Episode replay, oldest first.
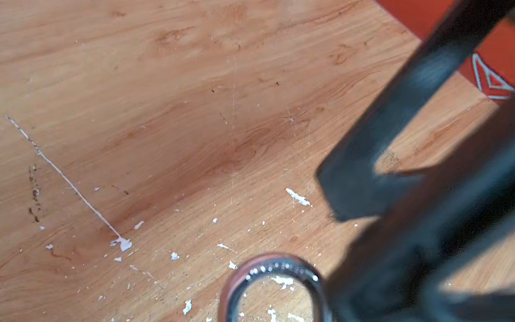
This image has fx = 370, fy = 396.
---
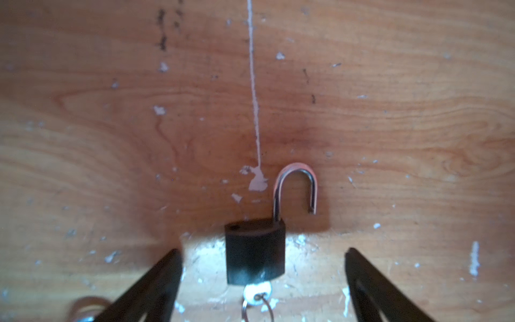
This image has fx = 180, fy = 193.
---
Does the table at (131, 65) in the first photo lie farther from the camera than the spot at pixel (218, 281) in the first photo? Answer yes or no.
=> Yes.
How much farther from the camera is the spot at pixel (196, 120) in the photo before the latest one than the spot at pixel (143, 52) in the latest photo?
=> 0.345 m.
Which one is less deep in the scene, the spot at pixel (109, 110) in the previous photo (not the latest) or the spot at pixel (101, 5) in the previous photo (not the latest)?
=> The spot at pixel (109, 110) in the previous photo (not the latest).
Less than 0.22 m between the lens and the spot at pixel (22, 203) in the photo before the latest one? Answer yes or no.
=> No.
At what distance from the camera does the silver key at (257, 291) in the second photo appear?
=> Approximately 0.109 m.
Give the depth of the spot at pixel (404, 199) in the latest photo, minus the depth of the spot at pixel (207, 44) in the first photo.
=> -0.393 m.
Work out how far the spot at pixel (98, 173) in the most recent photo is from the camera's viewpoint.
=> Approximately 0.086 m.
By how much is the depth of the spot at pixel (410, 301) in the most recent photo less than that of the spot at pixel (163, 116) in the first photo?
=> 0.358 m.
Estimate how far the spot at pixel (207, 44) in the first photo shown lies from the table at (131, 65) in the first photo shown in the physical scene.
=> Approximately 0.105 m.
